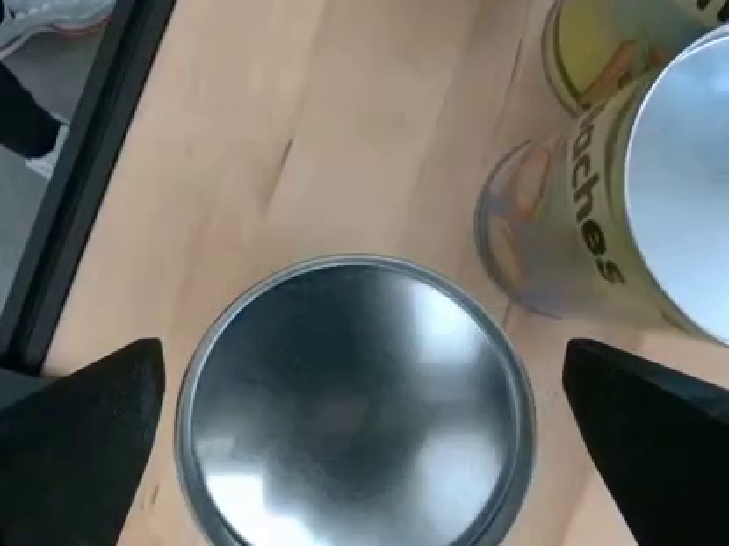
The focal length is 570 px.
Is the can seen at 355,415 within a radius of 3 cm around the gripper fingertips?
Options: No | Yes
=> Yes
